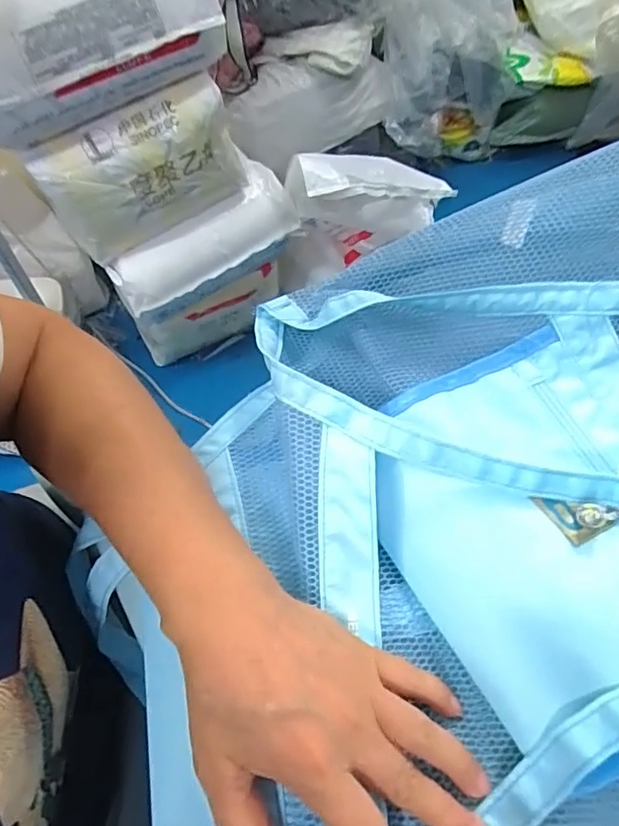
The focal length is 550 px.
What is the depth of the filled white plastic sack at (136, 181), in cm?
86.0
